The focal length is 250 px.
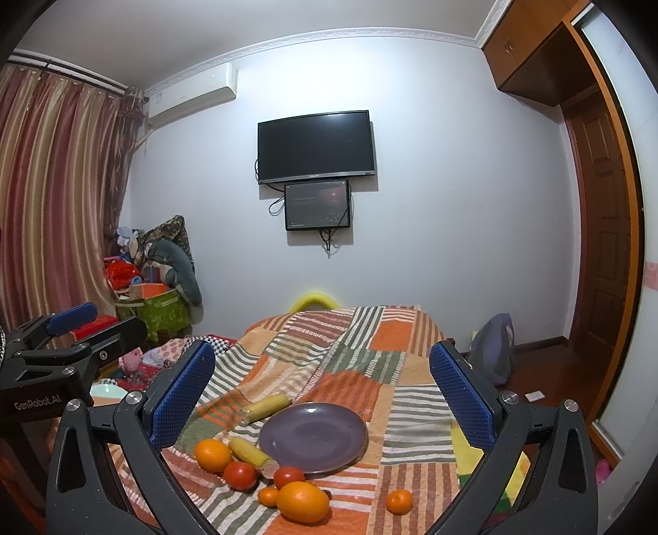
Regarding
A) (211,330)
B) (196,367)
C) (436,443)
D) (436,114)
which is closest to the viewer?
(196,367)

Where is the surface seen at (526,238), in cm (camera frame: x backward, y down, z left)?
(-134.5, -24.2, -143.9)

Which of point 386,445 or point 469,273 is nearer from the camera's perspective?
point 386,445

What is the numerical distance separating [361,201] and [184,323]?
153.1cm

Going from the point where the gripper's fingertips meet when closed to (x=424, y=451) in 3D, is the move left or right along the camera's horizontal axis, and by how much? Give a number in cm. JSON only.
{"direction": "right", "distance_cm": 17.4}

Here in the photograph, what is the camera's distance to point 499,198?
1.341 m

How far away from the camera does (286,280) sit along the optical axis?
165.3 centimetres

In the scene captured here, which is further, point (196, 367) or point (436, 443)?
point (436, 443)

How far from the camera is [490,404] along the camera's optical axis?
63 mm

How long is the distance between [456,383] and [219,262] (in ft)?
5.908

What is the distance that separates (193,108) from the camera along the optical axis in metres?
1.528

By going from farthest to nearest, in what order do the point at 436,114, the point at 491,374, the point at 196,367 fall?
the point at 436,114 > the point at 491,374 > the point at 196,367

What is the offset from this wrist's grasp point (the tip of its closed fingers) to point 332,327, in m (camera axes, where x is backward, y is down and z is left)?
(-0.698, 0.143, -0.036)

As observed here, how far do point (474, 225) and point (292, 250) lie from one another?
47.23 inches

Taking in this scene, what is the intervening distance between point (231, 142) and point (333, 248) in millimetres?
1052

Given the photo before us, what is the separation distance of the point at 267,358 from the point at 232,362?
0.101 m

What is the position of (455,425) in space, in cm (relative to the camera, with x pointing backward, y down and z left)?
(-37.0, 28.9, -25.3)

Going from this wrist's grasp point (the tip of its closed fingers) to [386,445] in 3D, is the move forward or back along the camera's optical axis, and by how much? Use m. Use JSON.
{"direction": "forward", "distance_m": 0.230}

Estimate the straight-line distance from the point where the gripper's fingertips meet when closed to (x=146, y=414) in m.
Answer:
0.092

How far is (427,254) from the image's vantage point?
1487mm

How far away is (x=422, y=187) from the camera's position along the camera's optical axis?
142.4cm

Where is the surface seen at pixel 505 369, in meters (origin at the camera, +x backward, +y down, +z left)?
(-1.176, 0.594, -1.126)

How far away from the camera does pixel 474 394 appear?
0.072 metres

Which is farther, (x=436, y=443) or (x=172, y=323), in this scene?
(x=172, y=323)

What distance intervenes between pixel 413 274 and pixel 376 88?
1.275 metres

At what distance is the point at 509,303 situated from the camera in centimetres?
143.7

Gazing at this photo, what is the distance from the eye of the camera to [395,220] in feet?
4.873
